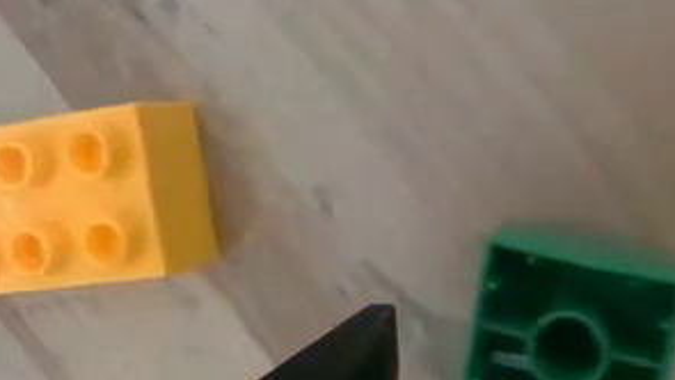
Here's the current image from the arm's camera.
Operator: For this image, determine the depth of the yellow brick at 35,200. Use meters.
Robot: Approx. 0.143 meters.
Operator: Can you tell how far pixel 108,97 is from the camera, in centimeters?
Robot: Approx. 15.9 centimeters.
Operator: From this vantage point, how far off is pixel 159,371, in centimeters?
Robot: Approx. 16.2 centimeters.
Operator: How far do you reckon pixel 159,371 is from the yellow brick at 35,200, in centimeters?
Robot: Approx. 4.4 centimeters.
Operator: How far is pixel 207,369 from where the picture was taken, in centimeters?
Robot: Approx. 15.8 centimeters.
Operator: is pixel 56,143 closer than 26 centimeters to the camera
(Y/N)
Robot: Y.
